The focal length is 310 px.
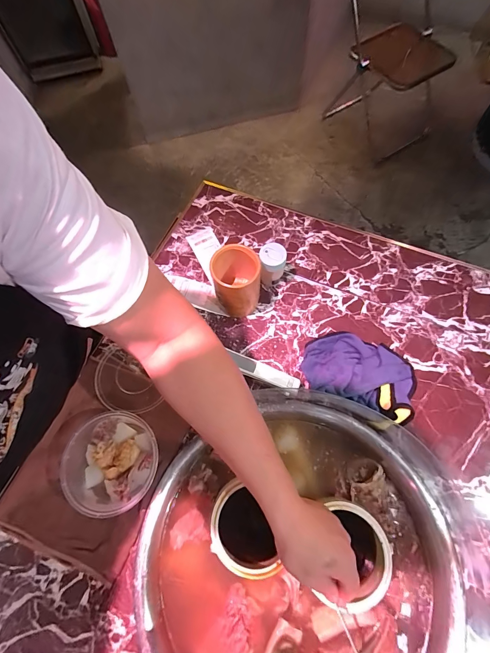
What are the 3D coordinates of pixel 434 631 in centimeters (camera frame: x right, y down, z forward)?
(25.2, 40.5, 42.3)

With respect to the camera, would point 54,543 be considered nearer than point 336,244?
Yes

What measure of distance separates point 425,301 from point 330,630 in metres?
0.542

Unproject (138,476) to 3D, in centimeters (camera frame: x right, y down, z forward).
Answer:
(-16.2, 22.8, 47.7)

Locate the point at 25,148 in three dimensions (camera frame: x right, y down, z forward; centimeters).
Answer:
(-13.3, -10.8, 18.7)

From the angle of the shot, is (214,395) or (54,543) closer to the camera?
(214,395)

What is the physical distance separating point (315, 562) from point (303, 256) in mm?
499

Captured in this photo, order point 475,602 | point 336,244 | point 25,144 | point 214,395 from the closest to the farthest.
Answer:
point 25,144 < point 214,395 < point 475,602 < point 336,244

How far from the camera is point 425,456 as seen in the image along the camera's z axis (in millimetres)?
488

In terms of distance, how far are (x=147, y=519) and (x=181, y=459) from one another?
0.302ft

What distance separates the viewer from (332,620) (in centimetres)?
44.3

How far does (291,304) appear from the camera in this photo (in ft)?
1.967

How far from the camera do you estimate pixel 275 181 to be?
1.806 m

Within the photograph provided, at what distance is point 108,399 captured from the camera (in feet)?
1.755

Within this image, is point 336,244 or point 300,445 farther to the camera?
point 336,244

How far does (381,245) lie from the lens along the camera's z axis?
0.644 m

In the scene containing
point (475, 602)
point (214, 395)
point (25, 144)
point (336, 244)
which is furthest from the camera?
point (336, 244)

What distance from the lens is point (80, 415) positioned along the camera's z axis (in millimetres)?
529

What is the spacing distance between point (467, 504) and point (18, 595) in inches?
25.93

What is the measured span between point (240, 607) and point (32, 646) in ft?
0.920

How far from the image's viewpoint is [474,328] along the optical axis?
57.2 centimetres

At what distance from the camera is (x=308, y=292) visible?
1.994 feet

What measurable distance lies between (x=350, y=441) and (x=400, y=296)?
287 mm
